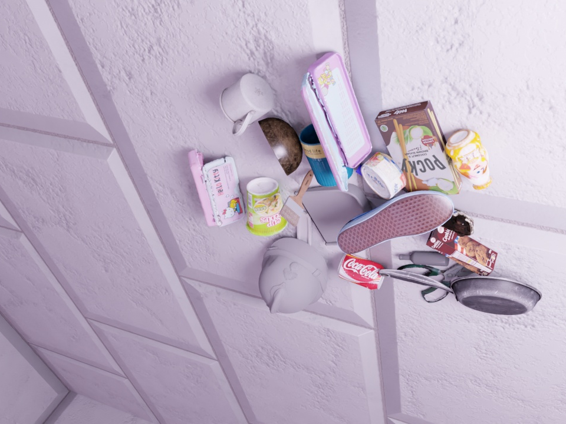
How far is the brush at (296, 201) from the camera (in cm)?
111.6
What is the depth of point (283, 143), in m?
1.045
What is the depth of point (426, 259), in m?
1.181
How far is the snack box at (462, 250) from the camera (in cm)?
111.5
